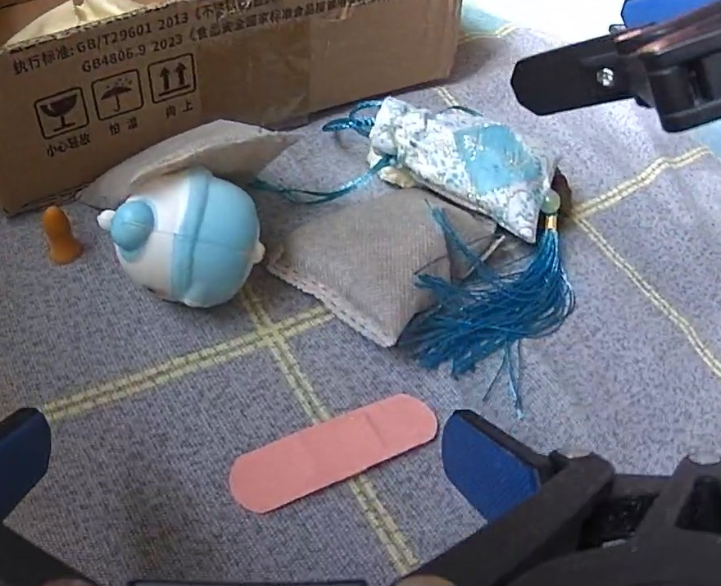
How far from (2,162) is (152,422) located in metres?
0.124

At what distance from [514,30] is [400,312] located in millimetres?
290

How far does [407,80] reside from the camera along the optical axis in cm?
31.4

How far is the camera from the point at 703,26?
0.120 metres

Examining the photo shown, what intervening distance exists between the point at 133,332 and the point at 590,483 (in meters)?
0.165

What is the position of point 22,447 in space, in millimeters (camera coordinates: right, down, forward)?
(-69, 33, 111)

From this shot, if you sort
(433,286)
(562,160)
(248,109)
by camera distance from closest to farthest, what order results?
(433,286) → (248,109) → (562,160)

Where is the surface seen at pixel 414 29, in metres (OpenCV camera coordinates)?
(0.031, -0.132, 0.290)

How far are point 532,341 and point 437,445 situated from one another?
57mm

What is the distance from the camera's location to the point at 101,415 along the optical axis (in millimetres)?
181

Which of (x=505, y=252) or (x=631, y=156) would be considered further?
(x=631, y=156)

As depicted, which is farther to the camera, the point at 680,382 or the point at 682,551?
the point at 680,382

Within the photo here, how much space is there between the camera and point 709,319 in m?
0.236

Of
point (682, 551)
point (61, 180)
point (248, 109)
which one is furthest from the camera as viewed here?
point (248, 109)

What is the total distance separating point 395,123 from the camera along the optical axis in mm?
233

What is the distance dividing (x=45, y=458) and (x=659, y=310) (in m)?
0.232

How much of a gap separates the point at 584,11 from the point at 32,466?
34.89 inches

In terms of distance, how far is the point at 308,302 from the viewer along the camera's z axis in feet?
0.729

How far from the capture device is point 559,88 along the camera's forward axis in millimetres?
166

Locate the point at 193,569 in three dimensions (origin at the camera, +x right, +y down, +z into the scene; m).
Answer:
(-0.044, 0.078, 0.153)

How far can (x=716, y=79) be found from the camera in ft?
0.399

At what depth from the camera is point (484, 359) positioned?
212 mm

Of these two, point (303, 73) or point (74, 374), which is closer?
point (74, 374)
